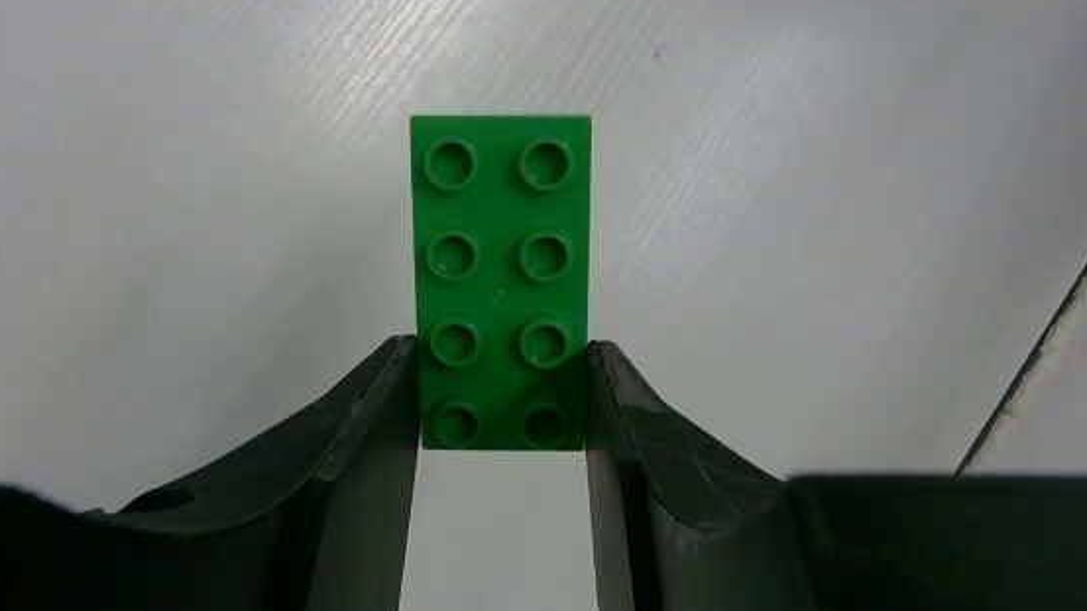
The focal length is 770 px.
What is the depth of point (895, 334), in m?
0.372
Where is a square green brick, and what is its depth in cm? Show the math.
Location: (500, 183)
Opposite edges: (501, 116), (501, 448)
Span in the image = 448 - 116 = 332 px
Actual span: about 6.1 cm
Depth = focal length * actual span / span in the image = 770 * 6.1 / 332 = 14.1 cm
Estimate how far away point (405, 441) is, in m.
0.127
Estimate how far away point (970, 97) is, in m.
0.368
